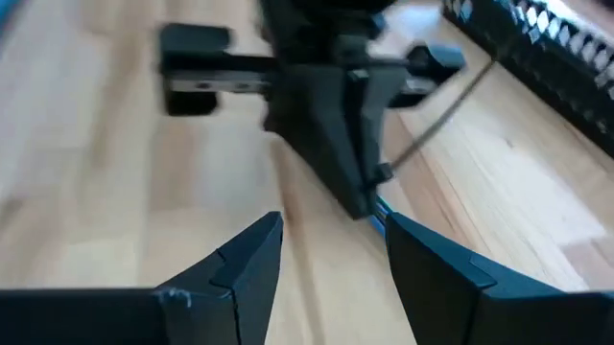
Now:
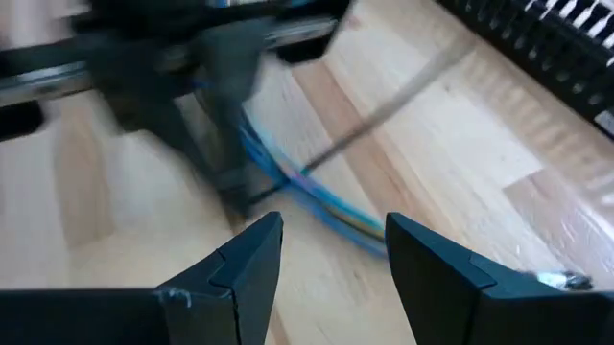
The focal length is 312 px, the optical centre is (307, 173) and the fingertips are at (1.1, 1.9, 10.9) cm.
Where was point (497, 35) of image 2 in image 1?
[566, 106]
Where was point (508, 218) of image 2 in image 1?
[565, 275]
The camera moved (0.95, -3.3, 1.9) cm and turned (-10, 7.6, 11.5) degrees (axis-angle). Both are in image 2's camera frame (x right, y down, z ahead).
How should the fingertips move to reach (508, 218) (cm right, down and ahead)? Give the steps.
Same point in image 1: (565, 275)
Lens distortion: small
Without the rotation = (565, 275) rotated by (10, -7.6, -11.5) degrees = (505, 168)
Parallax in y = 168 − 218 = -50 px
Pixels from centre = 168 − 173 = -5 px
Depth = (focal length × move down − pixels from centre × move ahead) / parallax = (312 × (-3.3) − (-5) × 1.9) / (-50) = (-1029.6 − (-9.5)) / (-50) = -1020.1 / (-50) = 20.4 cm
Right of the camera ≈ 13.3 cm
Down from the camera ≈ 3.0 cm
From the fingertips = (right, down, depth) − fingertips = (13.3, 3.0, 20.4) − (1.1, 1.9, 10.9) = (12.2, 1.1, 9.5) cm
Between the fingers? no
